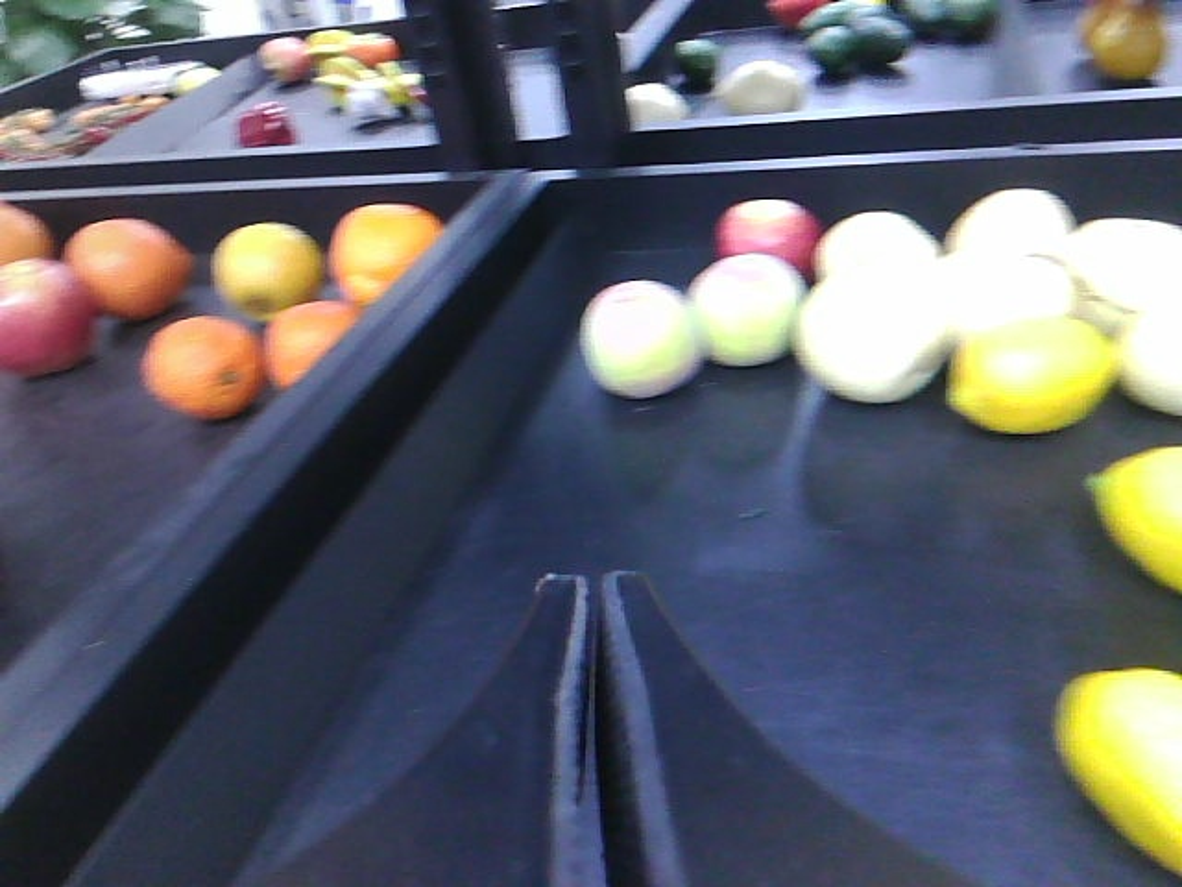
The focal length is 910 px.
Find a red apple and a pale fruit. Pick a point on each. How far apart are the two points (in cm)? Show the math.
Red apple: pixel (767, 231), depth ≈ 67.4 cm
Pale fruit: pixel (748, 313), depth ≈ 60.6 cm
Difference in the image plane ≈ 7.3 cm
Depth difference = 67.4 − 60.6 = 6.8 cm
Straight-line distance = √(difference in the image plane² + depth difference²) = √(7.3² + 6.8²) = 10.0 cm
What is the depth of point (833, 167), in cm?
74.8
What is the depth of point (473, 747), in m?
0.08
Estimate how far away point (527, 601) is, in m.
0.47
